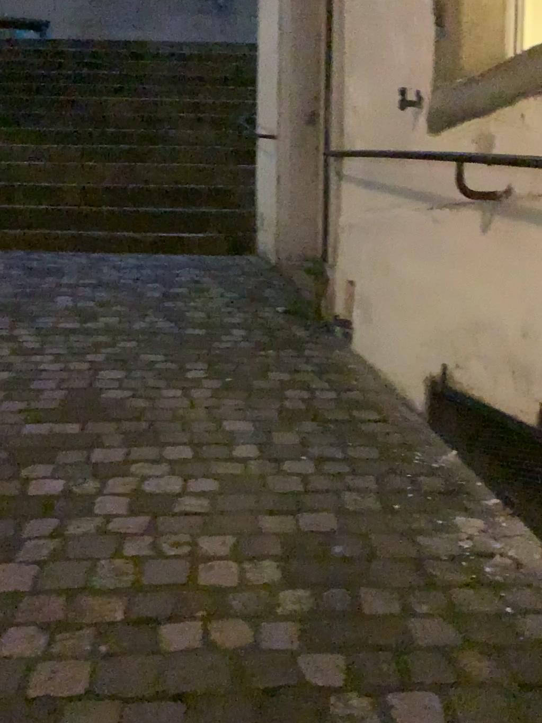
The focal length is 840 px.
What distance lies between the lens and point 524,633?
5.07 feet

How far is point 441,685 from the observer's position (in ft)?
4.54

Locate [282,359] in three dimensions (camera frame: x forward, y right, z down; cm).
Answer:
(326, 4, -1)

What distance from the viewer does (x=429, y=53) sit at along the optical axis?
277cm

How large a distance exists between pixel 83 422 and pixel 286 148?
291cm

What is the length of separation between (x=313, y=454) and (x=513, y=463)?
0.53 metres

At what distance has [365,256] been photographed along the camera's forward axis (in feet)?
11.0

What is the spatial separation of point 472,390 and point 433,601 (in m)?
0.80

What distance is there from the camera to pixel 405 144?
2.98m

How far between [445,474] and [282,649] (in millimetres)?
904

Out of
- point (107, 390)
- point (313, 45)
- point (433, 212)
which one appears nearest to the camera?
point (433, 212)

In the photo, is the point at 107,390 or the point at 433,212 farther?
the point at 107,390

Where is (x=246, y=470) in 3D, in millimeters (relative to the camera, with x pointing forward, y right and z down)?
(2199, -64, 284)

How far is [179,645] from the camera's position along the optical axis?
4.82 ft

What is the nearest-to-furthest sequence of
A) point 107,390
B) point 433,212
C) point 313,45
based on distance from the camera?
1. point 433,212
2. point 107,390
3. point 313,45

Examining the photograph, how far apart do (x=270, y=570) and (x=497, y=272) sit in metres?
0.96

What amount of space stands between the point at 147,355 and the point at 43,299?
1.15m

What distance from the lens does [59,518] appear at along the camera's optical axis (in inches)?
75.1

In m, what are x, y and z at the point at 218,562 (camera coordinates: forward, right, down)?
(1.75, -0.11, 0.42)

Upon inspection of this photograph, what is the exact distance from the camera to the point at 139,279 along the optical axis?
4718 mm

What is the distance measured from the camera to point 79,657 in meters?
1.42
